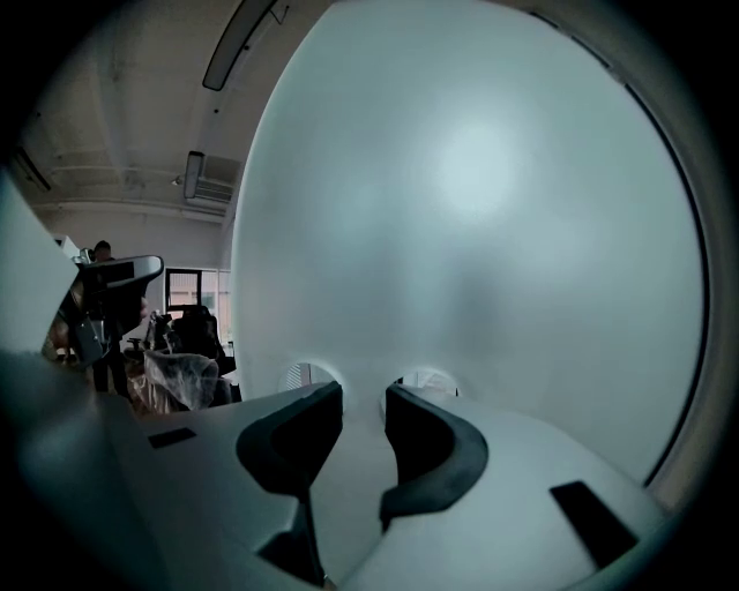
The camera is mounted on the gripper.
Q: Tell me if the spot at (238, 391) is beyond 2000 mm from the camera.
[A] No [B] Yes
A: A
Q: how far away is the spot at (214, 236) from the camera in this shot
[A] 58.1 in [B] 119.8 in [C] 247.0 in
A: B
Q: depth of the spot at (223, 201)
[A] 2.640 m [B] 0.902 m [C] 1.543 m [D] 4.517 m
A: A
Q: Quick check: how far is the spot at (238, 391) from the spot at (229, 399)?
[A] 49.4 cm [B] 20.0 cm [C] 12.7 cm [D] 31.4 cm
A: C
